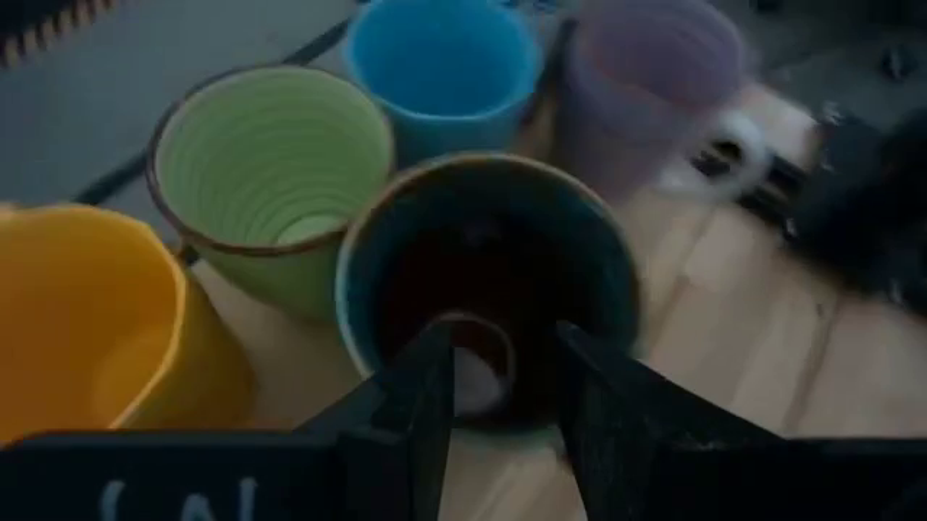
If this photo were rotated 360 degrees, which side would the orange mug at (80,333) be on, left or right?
left
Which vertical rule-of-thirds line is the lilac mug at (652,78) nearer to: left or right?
right
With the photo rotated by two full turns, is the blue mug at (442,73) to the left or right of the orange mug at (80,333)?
right
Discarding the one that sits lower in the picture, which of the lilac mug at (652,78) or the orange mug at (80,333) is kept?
the lilac mug
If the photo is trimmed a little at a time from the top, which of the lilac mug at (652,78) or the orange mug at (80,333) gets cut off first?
the lilac mug
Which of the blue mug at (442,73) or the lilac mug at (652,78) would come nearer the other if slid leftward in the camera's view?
the lilac mug
